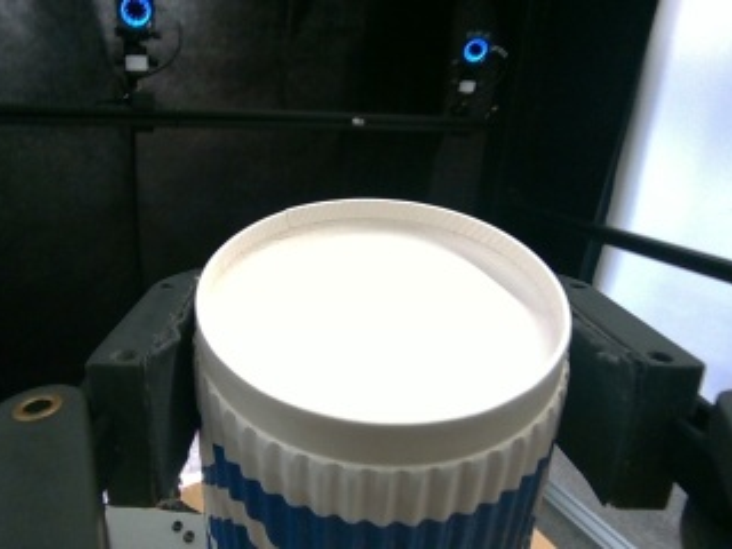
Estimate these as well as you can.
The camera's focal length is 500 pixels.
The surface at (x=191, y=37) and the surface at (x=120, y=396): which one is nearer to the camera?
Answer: surface at (x=120, y=396)
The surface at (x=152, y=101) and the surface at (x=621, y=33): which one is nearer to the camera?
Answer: surface at (x=152, y=101)
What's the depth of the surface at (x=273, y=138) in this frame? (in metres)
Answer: 1.24
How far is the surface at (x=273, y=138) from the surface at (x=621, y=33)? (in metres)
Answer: 0.92
